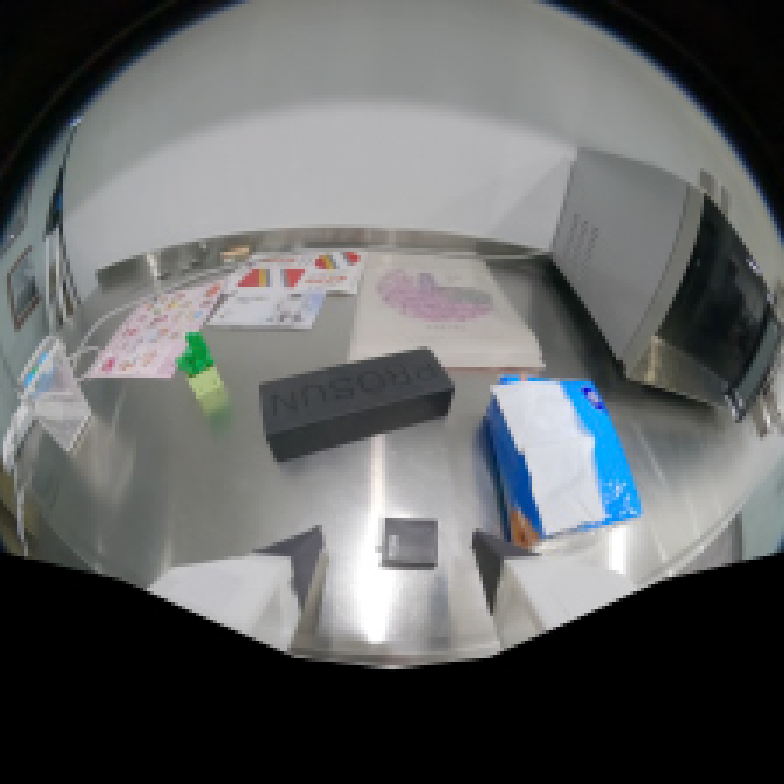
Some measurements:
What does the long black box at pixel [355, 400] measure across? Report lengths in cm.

6 cm

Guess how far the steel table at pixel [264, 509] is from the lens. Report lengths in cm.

20 cm

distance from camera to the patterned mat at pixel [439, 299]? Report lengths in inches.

16 in

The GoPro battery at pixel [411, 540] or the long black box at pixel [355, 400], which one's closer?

the GoPro battery

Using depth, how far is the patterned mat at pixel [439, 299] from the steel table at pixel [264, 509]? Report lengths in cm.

33 cm

